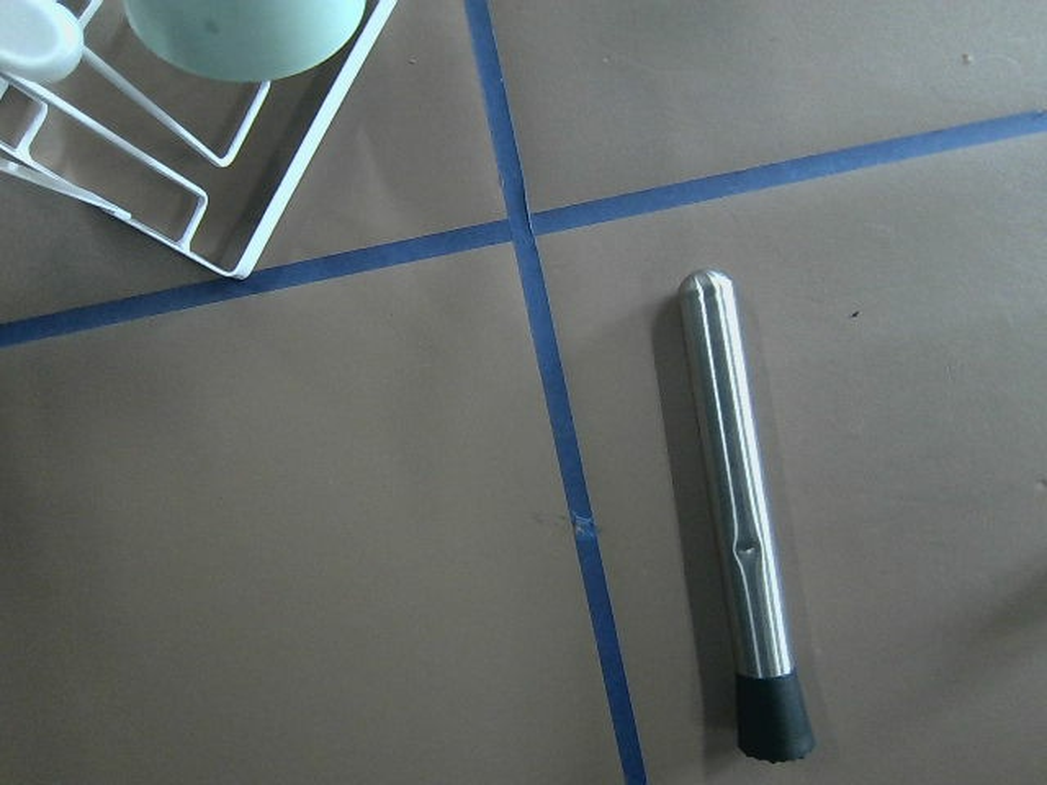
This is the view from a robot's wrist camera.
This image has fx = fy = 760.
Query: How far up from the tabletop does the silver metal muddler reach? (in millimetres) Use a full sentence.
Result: As it sits, the silver metal muddler is 26 mm tall.
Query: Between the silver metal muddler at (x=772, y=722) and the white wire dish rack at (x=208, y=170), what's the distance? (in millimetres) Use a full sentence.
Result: The straight-line distance between the silver metal muddler at (x=772, y=722) and the white wire dish rack at (x=208, y=170) is 336 mm.
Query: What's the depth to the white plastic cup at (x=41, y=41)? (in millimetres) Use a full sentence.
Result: By my estimate, the white plastic cup at (x=41, y=41) is 170 mm from the camera.
